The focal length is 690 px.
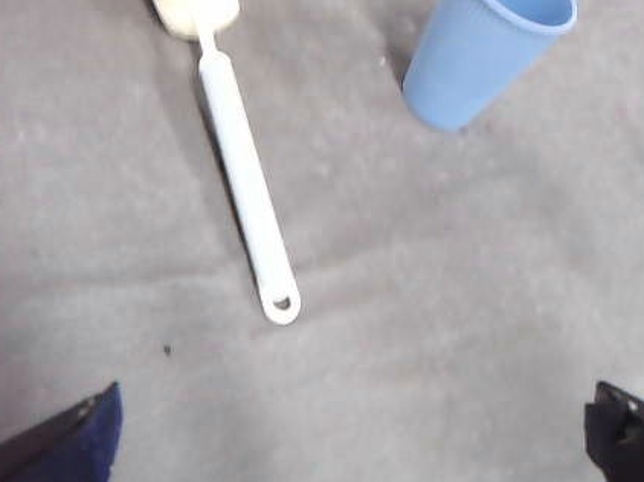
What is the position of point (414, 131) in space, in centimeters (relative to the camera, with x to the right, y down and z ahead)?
(6.5, -7.6, 48.4)

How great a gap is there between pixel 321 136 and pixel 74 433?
35.6 cm

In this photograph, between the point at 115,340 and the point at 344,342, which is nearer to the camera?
the point at 115,340

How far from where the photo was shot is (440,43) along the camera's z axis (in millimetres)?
440

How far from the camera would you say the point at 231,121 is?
0.395m

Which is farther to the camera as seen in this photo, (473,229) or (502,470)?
(473,229)

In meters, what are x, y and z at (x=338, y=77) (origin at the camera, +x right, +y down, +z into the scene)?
(0.011, -0.114, 0.487)

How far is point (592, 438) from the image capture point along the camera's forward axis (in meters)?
0.129

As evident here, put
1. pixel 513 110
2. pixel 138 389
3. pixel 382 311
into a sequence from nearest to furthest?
pixel 138 389
pixel 382 311
pixel 513 110

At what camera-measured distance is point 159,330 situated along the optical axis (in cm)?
34.1

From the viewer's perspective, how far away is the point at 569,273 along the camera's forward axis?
46.5 centimetres

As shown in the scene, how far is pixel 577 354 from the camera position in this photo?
1.411 ft

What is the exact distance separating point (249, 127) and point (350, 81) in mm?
96

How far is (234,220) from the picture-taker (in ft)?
1.284

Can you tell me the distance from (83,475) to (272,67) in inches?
15.18

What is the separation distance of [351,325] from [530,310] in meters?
0.128

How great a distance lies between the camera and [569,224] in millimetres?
492

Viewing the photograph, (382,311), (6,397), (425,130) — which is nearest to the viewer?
(6,397)

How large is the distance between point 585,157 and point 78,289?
0.392m

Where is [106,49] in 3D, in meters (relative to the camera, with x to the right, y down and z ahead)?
(-0.127, -0.113, 0.424)

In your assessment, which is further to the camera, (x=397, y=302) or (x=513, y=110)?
(x=513, y=110)

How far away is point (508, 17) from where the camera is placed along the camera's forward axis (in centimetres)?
39.1

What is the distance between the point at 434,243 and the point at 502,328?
68 millimetres
